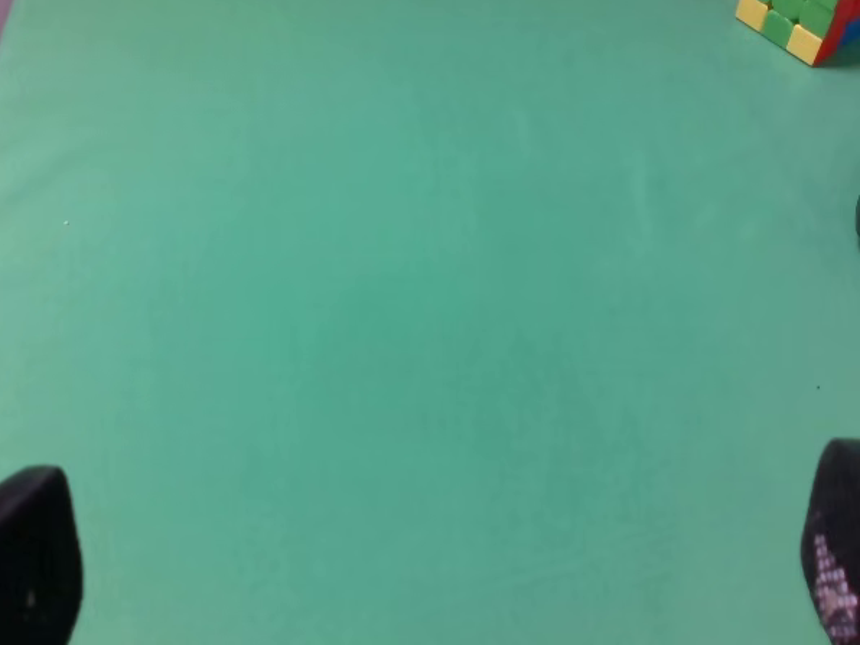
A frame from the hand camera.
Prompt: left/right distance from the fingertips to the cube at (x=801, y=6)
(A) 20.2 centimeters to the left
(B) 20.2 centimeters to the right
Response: B

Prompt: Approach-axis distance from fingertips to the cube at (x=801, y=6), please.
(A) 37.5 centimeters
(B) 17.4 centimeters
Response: A

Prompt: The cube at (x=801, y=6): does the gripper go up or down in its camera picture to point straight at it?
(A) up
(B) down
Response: A

